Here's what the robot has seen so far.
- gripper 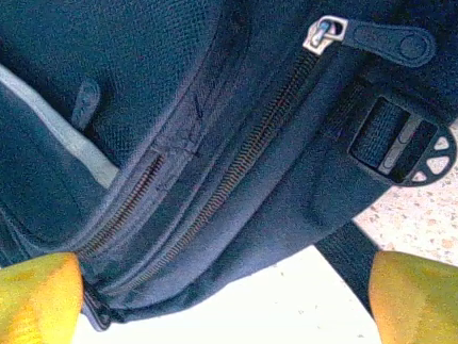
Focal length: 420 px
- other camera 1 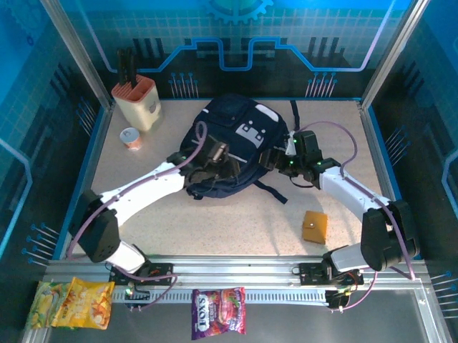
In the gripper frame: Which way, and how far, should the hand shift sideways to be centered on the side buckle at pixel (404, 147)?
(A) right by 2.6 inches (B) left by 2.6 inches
(A) right by 2.6 inches
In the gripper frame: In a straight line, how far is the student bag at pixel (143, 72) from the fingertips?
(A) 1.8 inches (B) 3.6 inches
(B) 3.6 inches
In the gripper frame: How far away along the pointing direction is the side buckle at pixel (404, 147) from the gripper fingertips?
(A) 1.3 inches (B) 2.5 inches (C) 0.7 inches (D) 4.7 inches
(B) 2.5 inches
